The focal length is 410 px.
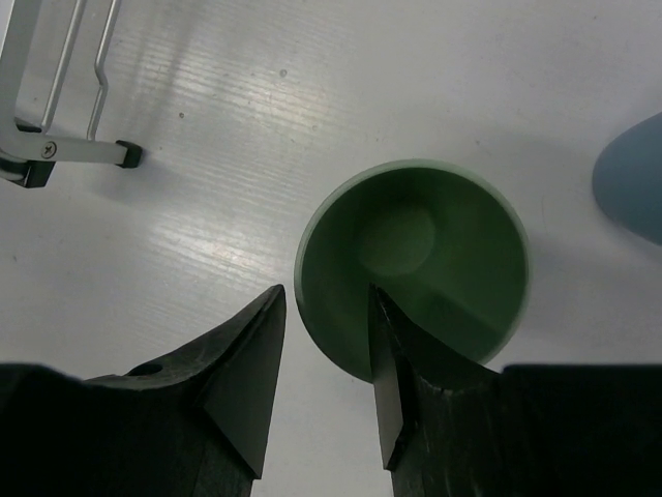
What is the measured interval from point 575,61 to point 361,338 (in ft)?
0.609

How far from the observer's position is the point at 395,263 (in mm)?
233

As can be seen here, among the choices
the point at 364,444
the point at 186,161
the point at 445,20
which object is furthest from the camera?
the point at 364,444

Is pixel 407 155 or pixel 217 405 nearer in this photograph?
pixel 217 405

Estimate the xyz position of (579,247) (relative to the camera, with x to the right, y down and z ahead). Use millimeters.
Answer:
(137, 1, 230)

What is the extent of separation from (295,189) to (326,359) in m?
0.105

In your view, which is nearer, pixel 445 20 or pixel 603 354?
pixel 445 20

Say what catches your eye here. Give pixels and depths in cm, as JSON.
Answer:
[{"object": "pale green cup", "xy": [414, 264], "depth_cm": 23.2}]

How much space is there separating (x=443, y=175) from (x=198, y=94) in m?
0.158

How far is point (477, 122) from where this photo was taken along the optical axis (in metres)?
0.222

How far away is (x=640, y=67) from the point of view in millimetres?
212

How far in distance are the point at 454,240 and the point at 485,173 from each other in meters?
0.053

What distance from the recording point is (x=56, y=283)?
25.3cm

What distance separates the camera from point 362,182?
0.134 metres

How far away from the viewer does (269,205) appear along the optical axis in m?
0.236

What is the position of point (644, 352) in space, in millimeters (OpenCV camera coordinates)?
(181, 63, 237)

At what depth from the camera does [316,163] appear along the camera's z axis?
23.1cm

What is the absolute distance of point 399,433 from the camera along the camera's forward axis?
69 mm
